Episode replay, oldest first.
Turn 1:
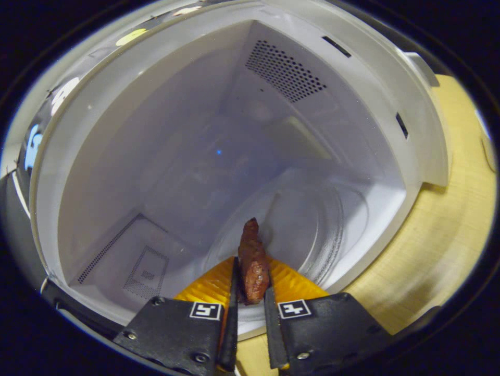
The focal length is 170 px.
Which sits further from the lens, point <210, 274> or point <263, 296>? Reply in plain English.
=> It's point <210, 274>.
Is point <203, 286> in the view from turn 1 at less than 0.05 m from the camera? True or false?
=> False.
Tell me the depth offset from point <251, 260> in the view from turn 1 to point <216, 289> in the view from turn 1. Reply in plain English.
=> My estimate is -0.028 m.
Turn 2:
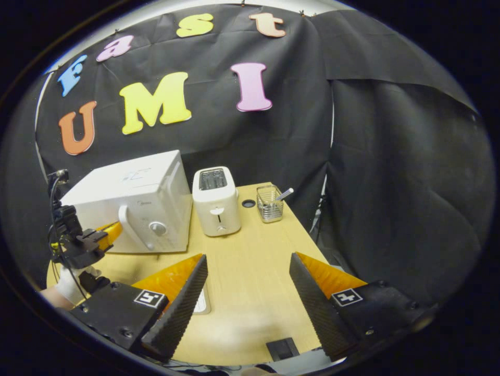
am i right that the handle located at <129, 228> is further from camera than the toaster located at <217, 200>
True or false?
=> False.
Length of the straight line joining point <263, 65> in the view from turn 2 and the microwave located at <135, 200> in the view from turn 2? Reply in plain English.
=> approx 0.843 m
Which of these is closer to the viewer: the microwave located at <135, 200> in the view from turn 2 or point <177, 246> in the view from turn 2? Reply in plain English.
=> Closer: the microwave located at <135, 200> in the view from turn 2
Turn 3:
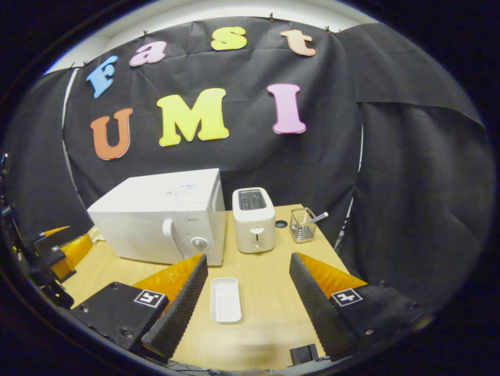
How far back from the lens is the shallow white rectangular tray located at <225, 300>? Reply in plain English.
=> Maybe 0.329 m.
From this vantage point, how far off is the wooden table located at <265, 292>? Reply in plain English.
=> Close to 0.358 m.
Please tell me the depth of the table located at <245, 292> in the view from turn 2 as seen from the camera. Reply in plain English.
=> Its depth is about 0.320 m.
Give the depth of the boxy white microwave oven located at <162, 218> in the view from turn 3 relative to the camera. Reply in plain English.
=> Looks like 0.357 m.
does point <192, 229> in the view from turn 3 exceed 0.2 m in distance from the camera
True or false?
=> True.
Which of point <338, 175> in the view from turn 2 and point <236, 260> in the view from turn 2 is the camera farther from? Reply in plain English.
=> Point <338, 175> in the view from turn 2, by depth.
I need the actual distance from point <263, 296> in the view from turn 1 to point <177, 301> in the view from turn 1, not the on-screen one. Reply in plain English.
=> roughly 0.052 m
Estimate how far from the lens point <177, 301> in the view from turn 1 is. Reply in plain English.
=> Maybe 0.061 m.
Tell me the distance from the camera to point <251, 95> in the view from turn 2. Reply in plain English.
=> About 0.686 m.
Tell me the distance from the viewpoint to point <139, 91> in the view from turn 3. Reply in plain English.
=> Point <139, 91> in the view from turn 3 sits about 0.584 m away.
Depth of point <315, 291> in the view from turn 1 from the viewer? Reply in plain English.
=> 0.078 m or so.
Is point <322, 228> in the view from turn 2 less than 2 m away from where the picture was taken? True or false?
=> True.
